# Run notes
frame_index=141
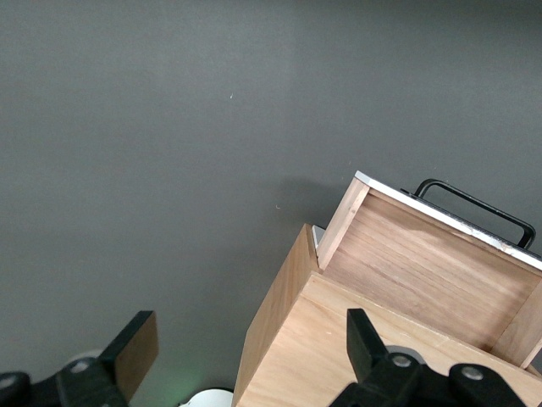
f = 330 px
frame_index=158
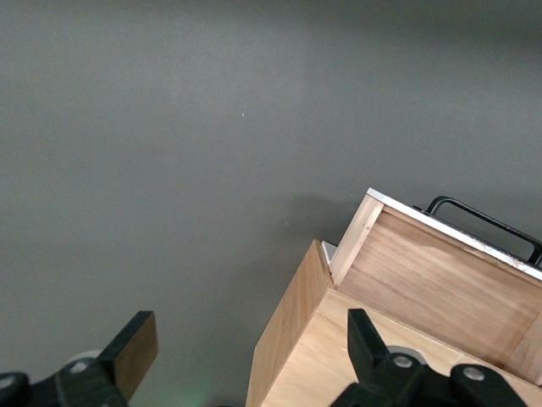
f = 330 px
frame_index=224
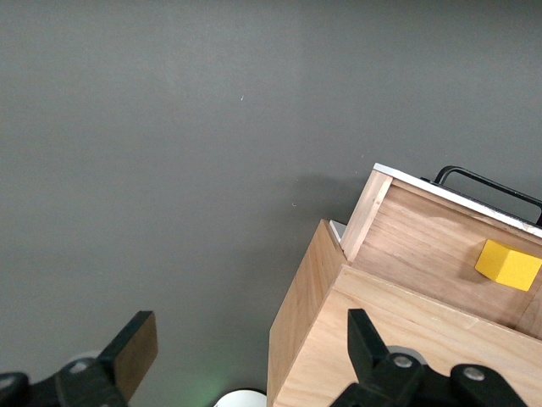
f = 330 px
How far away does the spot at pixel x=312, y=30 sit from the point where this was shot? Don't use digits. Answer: fifty-two centimetres
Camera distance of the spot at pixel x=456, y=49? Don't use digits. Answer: fifty-three centimetres
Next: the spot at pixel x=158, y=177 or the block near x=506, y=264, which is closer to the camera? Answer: the block near x=506, y=264
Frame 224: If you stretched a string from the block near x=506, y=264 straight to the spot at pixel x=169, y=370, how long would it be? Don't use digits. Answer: sixty-five centimetres
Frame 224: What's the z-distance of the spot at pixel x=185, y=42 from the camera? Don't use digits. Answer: fifty-three centimetres
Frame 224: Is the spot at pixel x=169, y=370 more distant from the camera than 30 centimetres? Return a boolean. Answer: true
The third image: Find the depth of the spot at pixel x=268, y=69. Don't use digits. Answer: fifty-four centimetres
